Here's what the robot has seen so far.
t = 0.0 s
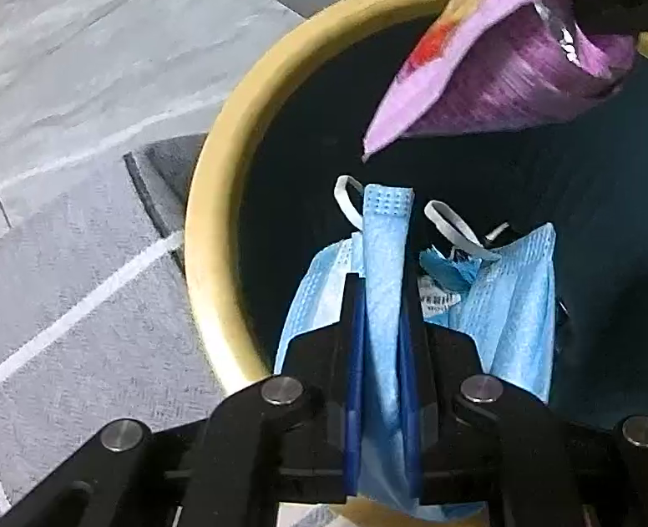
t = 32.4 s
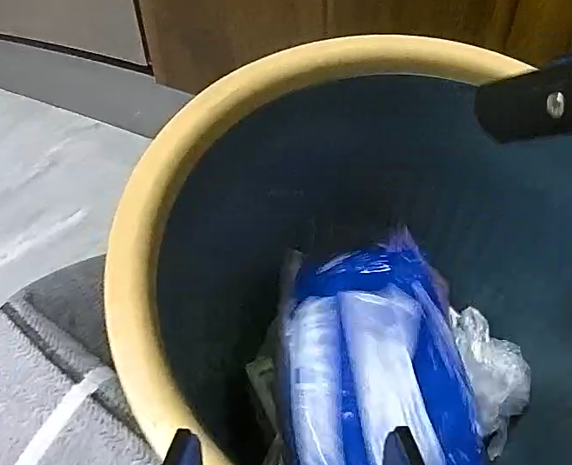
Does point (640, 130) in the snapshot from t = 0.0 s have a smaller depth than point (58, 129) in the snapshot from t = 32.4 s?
yes
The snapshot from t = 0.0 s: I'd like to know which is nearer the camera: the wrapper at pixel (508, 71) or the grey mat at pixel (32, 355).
the wrapper
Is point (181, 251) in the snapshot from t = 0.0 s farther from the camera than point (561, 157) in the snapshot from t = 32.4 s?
no
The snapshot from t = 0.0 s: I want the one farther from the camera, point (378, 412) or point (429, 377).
point (378, 412)
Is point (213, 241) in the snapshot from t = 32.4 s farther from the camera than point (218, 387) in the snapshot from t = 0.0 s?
yes
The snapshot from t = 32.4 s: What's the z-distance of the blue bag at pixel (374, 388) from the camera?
around 26.8 cm
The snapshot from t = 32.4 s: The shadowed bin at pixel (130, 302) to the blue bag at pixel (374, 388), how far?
around 14.9 cm
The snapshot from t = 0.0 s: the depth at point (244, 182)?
around 19.6 cm
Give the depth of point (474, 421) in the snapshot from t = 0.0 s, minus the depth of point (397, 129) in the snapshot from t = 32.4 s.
-21.9 cm
